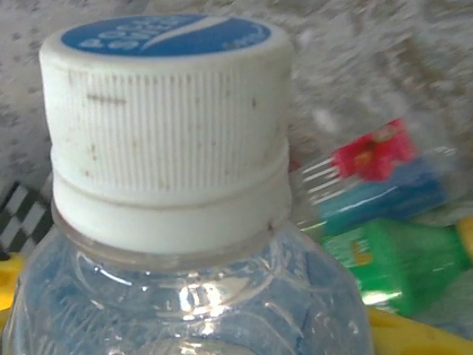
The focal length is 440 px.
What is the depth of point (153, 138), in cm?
6.2
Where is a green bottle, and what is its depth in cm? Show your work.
Pixel: (404, 262)
Edges: (407, 221), (436, 297)
Apparent size = √((436 − 407)² + (297 − 221)²) = 81 px
True size ≈ 4.6 cm
Distance from the camera = focal length × true size ÷ apparent size = 440 × 4.6 ÷ 81 = 25.0 cm
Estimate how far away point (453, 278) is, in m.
0.254
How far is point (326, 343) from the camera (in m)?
0.069
